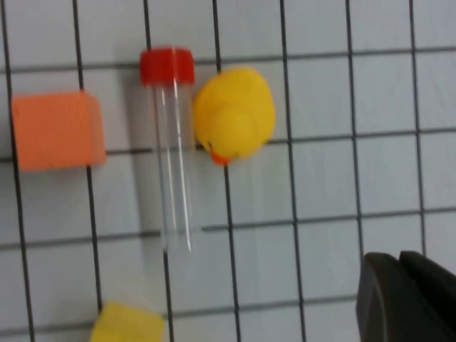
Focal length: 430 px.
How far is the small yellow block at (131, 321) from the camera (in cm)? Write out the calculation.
Physical size ≈ 4.3 cm
Endpoints: (95, 321), (164, 321)
Size in the image = 164 - 95 = 69 px
Depth = focal length · physical size / size in the image = 430 · 4.3 / 69 = 26.8 cm
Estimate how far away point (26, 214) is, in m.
0.26
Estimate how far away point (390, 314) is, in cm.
8.3
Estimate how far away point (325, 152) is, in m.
0.28
